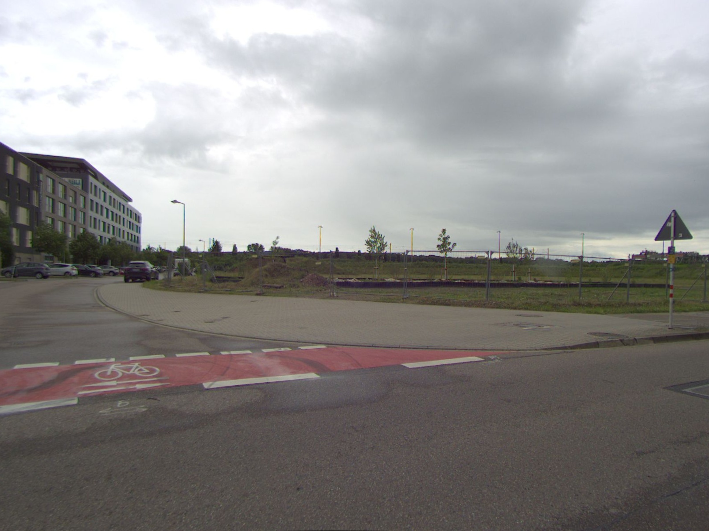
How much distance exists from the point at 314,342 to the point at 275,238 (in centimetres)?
4904

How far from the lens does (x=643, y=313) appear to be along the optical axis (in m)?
13.4

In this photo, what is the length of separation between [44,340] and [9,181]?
65.1 m

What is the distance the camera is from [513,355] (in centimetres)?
713

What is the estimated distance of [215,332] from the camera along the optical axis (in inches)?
350

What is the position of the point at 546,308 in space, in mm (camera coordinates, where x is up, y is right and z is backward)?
(-1332, 6219, -14406)

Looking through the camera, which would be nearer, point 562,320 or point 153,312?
point 562,320

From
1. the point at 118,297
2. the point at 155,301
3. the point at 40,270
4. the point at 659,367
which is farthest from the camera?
the point at 40,270

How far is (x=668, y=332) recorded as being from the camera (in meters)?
10.1

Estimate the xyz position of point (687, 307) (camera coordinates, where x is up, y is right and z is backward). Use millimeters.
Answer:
(-1429, 11672, -15783)

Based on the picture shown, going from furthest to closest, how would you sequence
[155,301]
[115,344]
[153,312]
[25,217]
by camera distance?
[25,217] > [155,301] > [153,312] > [115,344]

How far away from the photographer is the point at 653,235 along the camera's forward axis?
10926 mm

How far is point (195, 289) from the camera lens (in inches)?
837

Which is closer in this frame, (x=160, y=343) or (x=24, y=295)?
(x=160, y=343)

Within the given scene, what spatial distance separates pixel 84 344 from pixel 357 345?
15.2 feet

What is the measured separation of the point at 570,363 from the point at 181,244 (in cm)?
4083

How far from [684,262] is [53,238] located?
51.4 metres

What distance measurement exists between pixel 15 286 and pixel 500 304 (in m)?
22.5

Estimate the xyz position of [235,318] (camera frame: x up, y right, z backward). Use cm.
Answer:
(-129, -304, -1094)

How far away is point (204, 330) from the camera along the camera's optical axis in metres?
9.19

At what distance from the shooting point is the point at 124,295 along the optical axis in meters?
18.8

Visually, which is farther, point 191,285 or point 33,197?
point 33,197

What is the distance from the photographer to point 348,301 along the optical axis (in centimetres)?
1601
